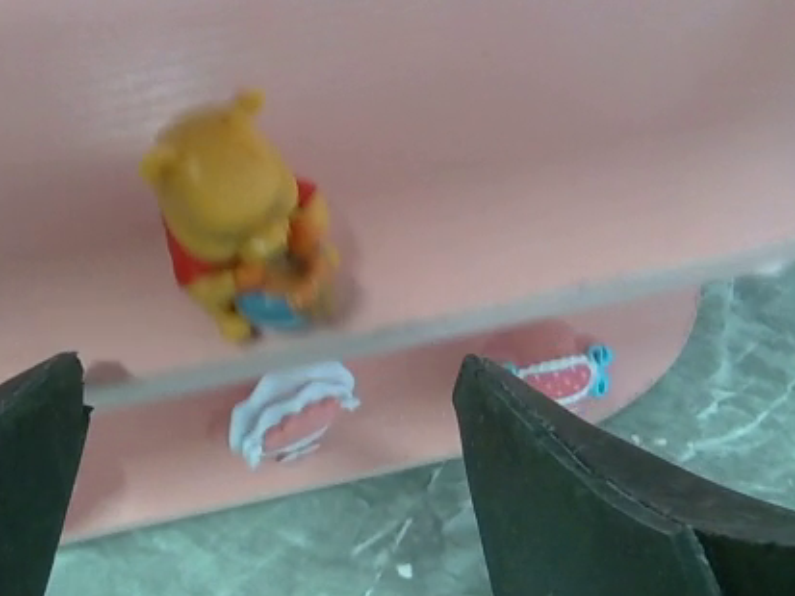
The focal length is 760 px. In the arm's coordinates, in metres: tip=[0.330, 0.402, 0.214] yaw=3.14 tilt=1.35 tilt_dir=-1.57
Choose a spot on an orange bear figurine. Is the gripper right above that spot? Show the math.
Orange bear figurine: pixel (245, 222)
Where the gripper would land: (307, 534)
Error right in the image ≈ -0.001 m
Error up in the image ≈ 0.013 m
Image right, in the arm's axes = (cos(yaw), sin(yaw)) = (cos(3.14), sin(3.14)) = (-1.000, 0.002)
Image up, in the arm's axes = (-sin(yaw), cos(yaw)) = (-0.002, -1.000)
Move = error right * image right + error up * image up = -0.001 * (-1.000, 0.002) + 0.013 * (-0.002, -1.000) = (0.001, -0.013) m
Target = tip + move = (0.330, 0.402) + (0.001, -0.013) = (0.331, 0.389) m
Distance to move = sqrt(0.001^2 + (-0.013)^2) = 0.013 m
Lined up (within 0.02 m)? 0.013 < 0.02, so yes
